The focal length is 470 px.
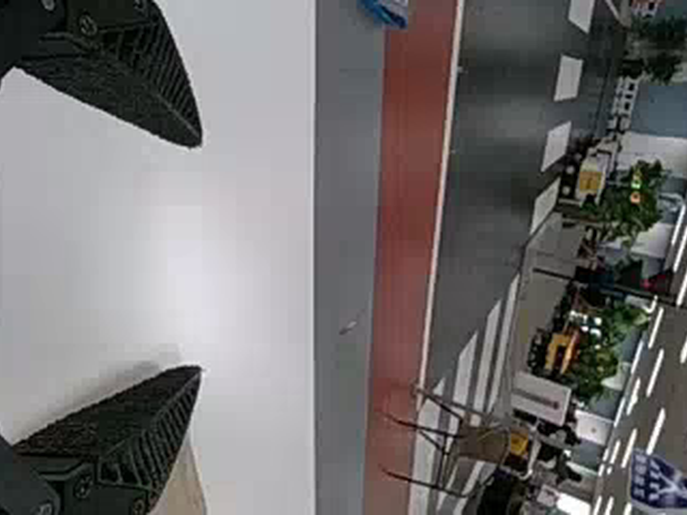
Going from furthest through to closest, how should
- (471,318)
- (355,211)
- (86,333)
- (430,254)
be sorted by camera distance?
(471,318), (430,254), (355,211), (86,333)

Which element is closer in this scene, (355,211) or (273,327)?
(273,327)

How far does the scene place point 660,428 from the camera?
746.7 centimetres

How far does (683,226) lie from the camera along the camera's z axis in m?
10.296

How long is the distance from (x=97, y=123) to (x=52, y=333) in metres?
0.143

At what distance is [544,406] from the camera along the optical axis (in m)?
6.839

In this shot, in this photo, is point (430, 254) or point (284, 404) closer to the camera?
point (284, 404)

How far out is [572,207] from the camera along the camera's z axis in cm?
787.1

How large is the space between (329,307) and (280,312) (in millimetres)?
1673

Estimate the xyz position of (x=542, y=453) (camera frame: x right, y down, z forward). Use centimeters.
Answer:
(377.1, 373.7, 851.5)

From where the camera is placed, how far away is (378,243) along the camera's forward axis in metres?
2.481

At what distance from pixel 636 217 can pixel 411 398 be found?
255.86 inches

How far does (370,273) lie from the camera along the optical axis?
8.133 ft

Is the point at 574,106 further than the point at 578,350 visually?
No

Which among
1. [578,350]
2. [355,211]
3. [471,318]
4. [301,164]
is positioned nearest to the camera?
[301,164]

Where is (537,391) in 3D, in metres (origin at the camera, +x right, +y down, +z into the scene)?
(2.992, 2.069, 6.921)

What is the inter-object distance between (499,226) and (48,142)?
490.7 centimetres

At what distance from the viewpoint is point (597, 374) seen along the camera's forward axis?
29.563ft

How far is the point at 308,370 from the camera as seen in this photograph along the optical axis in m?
0.610

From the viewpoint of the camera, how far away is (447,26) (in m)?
2.601

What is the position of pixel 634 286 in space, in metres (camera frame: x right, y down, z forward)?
(3.876, 0.388, 5.867)

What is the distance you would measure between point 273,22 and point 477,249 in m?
4.108

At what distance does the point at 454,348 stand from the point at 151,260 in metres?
4.232
